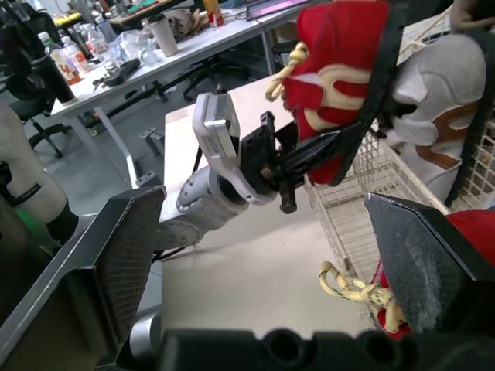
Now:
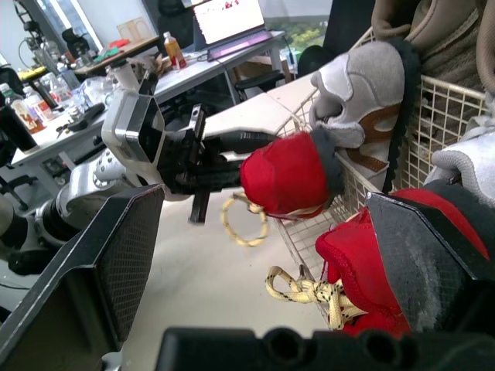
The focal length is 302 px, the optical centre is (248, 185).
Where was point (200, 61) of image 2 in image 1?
[239, 19]
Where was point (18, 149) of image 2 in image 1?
[56, 100]
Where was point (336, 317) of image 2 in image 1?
[392, 322]
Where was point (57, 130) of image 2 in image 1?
[93, 83]
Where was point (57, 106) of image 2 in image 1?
[93, 57]
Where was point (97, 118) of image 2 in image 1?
[132, 74]
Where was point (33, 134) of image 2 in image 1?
[71, 86]
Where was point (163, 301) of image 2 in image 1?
[201, 268]
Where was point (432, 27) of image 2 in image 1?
out of view
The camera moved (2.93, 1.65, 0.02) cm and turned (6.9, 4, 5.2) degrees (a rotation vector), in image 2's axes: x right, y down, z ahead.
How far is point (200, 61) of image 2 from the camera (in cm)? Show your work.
Same point in image 1: (239, 19)
Lens distortion: small
Corrected for the turn = (239, 19) rotated by (-6.9, -4, -5.2) degrees = (206, 65)
Parallax in x = 206 − 200 = 6 px, too small to triangulate
Depth ≈ 140.3 cm
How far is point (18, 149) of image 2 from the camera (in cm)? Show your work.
Same point in image 1: (56, 100)
Lens distortion: small
Corrected for the turn = (56, 100) rotated by (-6.9, -4, -5.2) degrees = (24, 154)
Parallax in x = 24 − 18 = 6 px, too small to triangulate
Depth ≈ 115.0 cm
